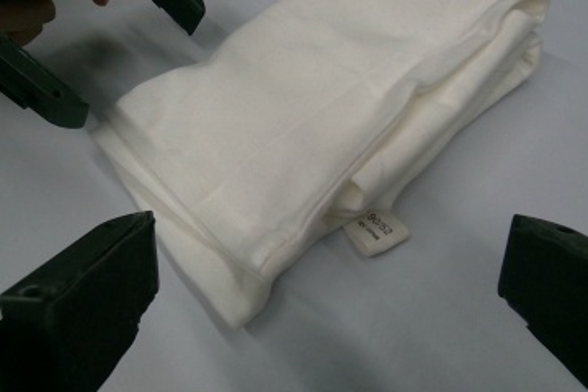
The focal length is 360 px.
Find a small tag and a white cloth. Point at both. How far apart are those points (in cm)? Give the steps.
Small tag: at (378, 232), depth ≈ 15.1 cm
White cloth: at (273, 139), depth ≈ 16.1 cm
Difference across the image ≈ 6.1 cm
Depth difference = 16.1 − 15.1 = 1.0 cm
Distance = √(difference across the image² + depth difference²) = √(6.1² + 1.0²) = 6.2 cm
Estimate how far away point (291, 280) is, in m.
0.15
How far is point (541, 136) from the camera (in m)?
0.17
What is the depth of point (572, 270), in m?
0.07
